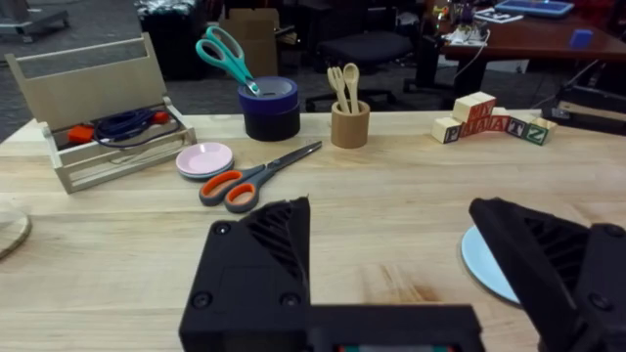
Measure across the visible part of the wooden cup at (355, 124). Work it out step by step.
Real size ≈ 5.6 cm
Edges: (332, 124), (368, 125)
Size in the image = √((368 - 332)² + (125 - 124)²) = 36 px
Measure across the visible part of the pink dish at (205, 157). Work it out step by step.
Real size ≈ 7.9 cm
Edges: (176, 158), (231, 158)
Size in the image = 231 - 176 = 55 px
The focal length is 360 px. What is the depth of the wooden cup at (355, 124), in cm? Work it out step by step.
Distance = focal length · real size / size in the image = 360 · 5.6 / 36 = 56.0 cm
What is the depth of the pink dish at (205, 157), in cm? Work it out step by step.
Distance = focal length · real size / size in the image = 360 · 7.9 / 55 = 51.7 cm
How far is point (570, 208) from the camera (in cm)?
44.2
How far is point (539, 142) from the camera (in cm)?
56.2
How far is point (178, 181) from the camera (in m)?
0.50
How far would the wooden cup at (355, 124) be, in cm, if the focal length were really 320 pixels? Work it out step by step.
Distance = focal length · real size / size in the image = 320 · 5.6 / 36 = 49.8 cm
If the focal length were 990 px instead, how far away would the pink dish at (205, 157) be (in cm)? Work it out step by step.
Distance = focal length · real size / size in the image = 990 · 7.9 / 55 = 142.2 cm
